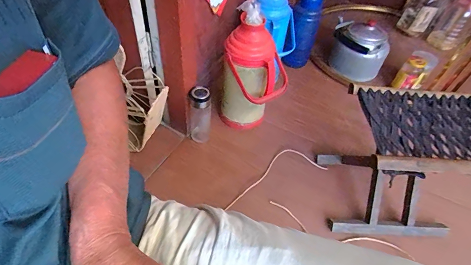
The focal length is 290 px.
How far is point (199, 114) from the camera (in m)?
0.888
